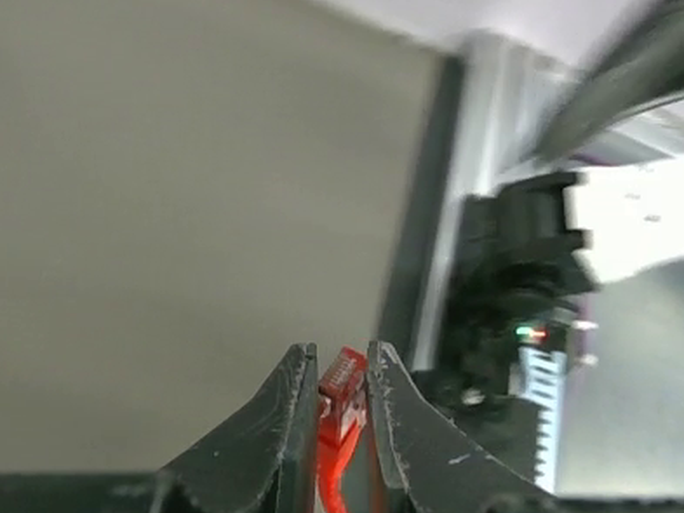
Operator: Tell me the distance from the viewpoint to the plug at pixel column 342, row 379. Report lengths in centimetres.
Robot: About 14.3 cm.
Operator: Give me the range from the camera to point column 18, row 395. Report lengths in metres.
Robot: About 0.434 m.
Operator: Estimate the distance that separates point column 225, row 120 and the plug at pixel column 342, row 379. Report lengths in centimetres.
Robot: About 46.8 cm.
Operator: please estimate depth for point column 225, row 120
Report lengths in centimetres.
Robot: About 57.8 cm.
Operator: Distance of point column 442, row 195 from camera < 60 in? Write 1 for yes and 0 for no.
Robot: 1
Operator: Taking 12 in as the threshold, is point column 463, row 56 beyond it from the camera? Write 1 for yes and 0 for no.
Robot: 1
